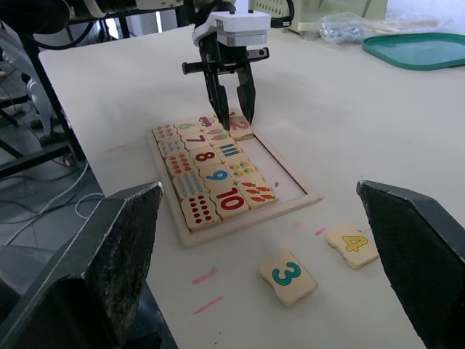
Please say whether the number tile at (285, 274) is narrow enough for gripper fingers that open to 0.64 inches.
no
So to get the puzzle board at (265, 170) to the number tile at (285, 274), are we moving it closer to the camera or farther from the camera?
closer
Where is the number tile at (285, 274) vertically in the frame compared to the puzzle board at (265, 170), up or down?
down
